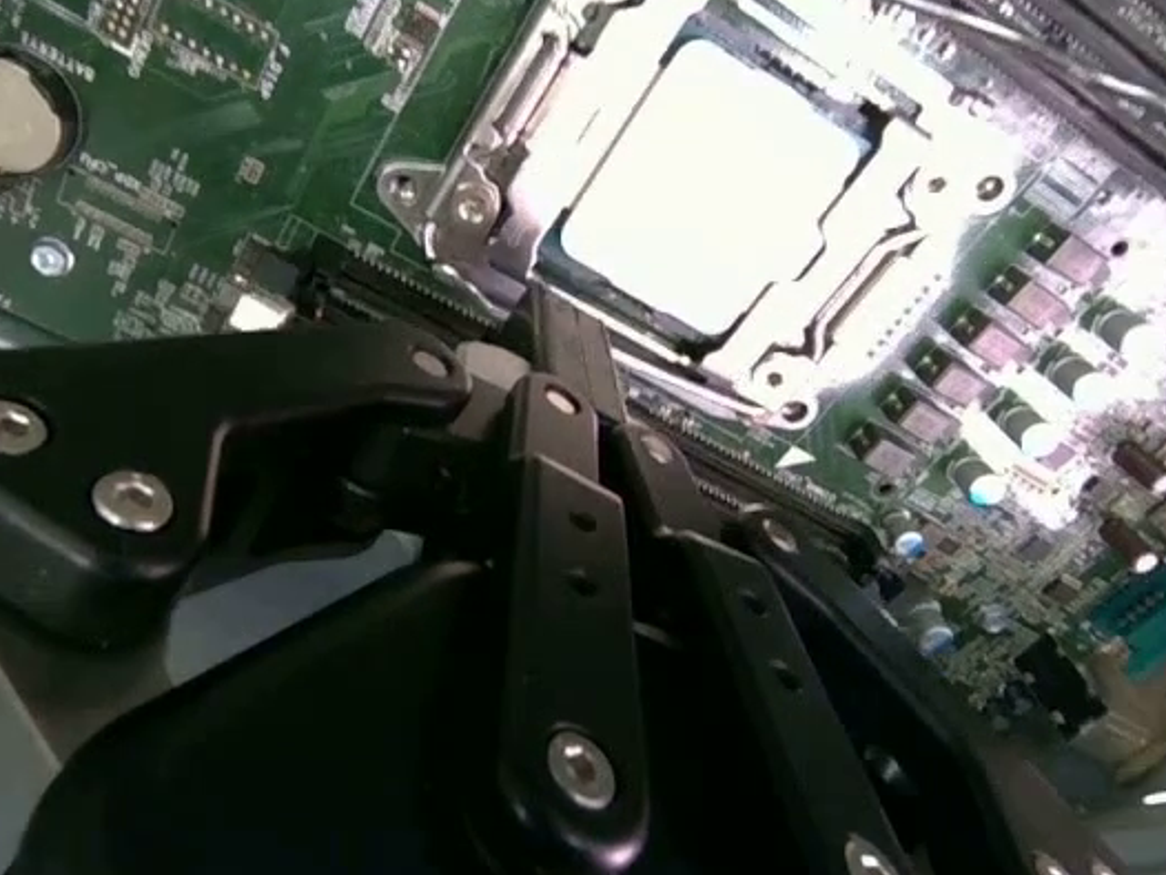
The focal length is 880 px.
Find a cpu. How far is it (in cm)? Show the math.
Location: (712, 182)
Opposite edges: (645, 304), (788, 88)
Apparent size = √((788 - 645)² + (304 - 88)²) = 259 px
True size ≈ 4.5 cm
Distance from the camera = focal length · true size / apparent size = 880 · 4.5 / 259 = 15.3 cm
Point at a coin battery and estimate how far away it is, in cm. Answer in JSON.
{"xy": [3, 116], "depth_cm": 15.1}
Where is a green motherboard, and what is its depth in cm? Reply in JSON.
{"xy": [180, 5], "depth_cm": 14.8}
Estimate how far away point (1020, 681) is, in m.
0.228
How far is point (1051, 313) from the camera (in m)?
0.170
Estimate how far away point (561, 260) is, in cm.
16.6
